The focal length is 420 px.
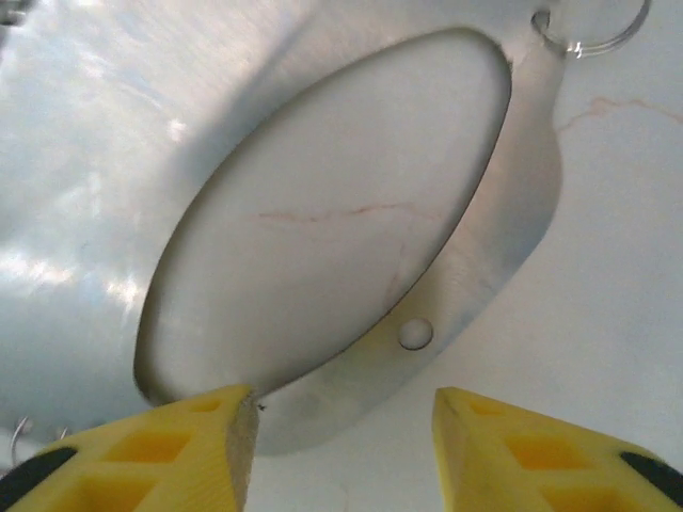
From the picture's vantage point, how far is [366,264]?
0.341 feet

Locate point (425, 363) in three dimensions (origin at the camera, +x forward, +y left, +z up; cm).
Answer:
(11.2, -2.3, -2.9)

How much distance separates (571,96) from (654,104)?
0.020 m

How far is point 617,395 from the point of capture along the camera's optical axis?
0.117m

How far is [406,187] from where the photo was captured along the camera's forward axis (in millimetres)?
99

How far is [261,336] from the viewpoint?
10.8 centimetres

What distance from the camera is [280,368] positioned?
110 millimetres

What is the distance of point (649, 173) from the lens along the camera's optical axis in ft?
0.332

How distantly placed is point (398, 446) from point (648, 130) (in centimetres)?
10.3

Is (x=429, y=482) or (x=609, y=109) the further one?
(x=429, y=482)

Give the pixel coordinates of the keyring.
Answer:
(577, 49)

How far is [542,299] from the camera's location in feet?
0.356

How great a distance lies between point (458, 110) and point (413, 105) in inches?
0.41

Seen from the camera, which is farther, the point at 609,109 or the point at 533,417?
the point at 609,109

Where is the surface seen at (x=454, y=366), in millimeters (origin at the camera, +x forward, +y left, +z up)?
(113, -31, -30)

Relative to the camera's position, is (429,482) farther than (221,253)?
Yes

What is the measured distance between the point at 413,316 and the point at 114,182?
0.259ft

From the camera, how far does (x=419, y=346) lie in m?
0.110
